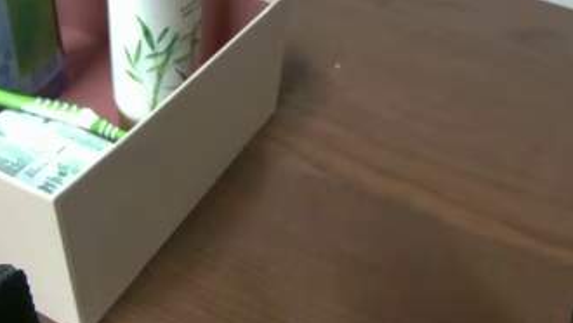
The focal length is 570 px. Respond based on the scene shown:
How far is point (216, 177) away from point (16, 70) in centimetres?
12.8

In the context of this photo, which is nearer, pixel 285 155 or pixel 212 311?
pixel 212 311

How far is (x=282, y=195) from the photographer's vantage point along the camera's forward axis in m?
0.331

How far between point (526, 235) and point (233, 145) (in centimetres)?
18.0

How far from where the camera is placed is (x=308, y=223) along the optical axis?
318mm

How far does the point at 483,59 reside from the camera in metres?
0.466

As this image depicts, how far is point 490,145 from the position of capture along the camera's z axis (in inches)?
15.22

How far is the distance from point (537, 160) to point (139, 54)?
268mm

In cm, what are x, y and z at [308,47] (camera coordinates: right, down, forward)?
(1.8, -9.2, 44.7)

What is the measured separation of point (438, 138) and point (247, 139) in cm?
13.3

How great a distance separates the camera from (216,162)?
319 mm

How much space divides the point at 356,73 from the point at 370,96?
28 millimetres

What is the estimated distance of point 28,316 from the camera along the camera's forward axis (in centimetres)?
9.6

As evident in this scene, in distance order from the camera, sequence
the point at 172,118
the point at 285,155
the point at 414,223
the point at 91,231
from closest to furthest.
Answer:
the point at 91,231 < the point at 172,118 < the point at 414,223 < the point at 285,155

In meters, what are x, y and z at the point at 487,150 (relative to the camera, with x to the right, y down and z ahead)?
(0.136, -0.008, 0.382)

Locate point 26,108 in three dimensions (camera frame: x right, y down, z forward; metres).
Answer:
(-0.143, -0.029, 0.309)

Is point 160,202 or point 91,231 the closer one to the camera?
point 91,231

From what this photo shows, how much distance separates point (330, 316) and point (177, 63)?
5.91 inches

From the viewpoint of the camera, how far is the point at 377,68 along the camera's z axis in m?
0.438

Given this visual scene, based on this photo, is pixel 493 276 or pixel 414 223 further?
pixel 414 223

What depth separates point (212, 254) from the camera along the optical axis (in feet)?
0.973

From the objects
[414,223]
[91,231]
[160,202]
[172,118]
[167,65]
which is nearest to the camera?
[91,231]

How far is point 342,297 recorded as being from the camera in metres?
0.287
